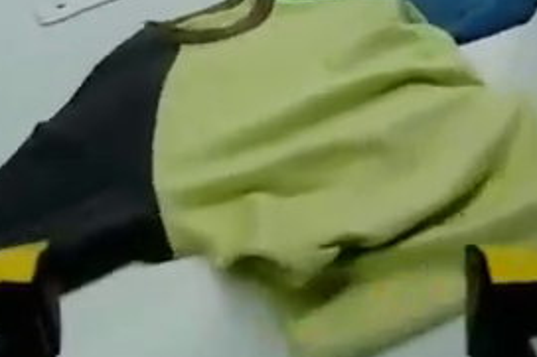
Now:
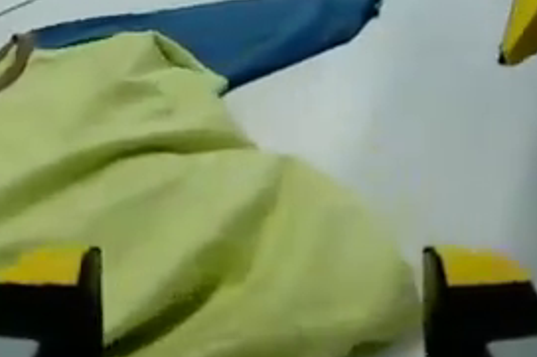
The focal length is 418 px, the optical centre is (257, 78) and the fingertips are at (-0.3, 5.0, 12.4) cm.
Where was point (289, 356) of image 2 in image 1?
[534, 227]
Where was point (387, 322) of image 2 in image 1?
out of view
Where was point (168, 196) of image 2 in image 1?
[452, 112]
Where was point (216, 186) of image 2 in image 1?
[487, 107]
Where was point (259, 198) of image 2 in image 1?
[514, 118]
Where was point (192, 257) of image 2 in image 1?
[476, 158]
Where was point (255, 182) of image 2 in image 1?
[511, 106]
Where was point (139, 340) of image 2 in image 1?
[432, 222]
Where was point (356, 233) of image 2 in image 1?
out of view
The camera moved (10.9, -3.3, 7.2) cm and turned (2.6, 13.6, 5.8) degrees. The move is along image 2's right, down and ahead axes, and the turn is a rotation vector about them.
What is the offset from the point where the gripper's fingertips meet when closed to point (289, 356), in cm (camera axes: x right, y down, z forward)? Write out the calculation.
In image 1: (534, 227)
Lens distortion: too large to triangulate
Depth by eye ≈ 13.6 cm
Right of the camera ≈ 1.3 cm
Down from the camera ≈ 10.8 cm
From the fingertips = (right, down, depth) − fingertips = (1.3, 10.8, 13.6) − (-0.3, 5.0, 12.4) = (1.6, 5.8, 1.2) cm
Would closing now pinch that exact spot? no
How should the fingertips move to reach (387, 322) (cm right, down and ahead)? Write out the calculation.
In image 1: out of view, so can't triangulate
Depth by eye ≈ 15.0 cm
Right of the camera ≈ 5.6 cm
Down from the camera ≈ 10.4 cm
From the fingertips = (right, down, depth) − fingertips = (5.6, 10.4, 15.0) − (-0.3, 5.0, 12.4) = (5.9, 5.4, 2.6) cm
Would closing now pinch that exact spot? no
